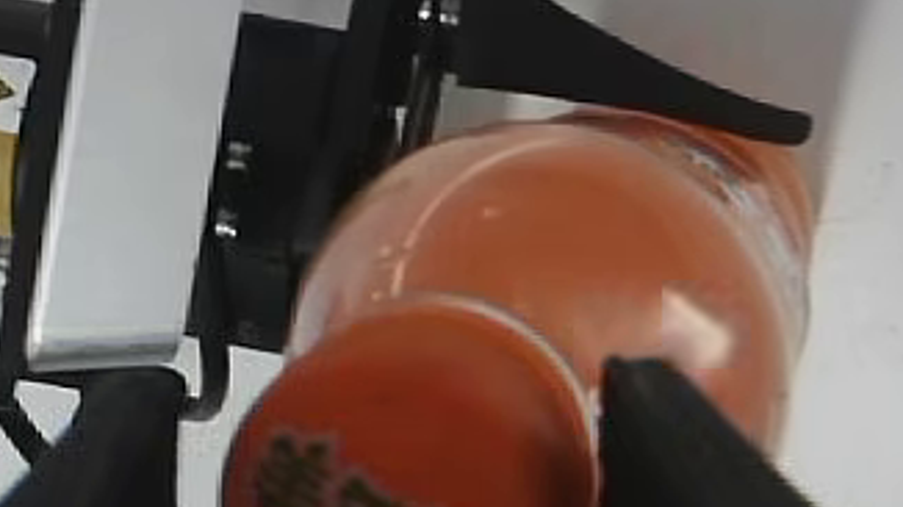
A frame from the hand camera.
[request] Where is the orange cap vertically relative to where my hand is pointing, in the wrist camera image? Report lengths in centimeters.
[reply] 0.8 cm up
